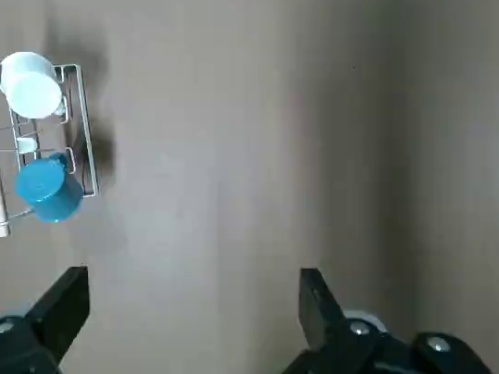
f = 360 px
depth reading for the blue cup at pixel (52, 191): 47.5cm
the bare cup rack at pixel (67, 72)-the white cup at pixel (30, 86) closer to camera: The white cup
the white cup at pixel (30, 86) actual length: 9.6cm
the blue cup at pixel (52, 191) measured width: 7.1cm
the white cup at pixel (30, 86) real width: 6.4cm
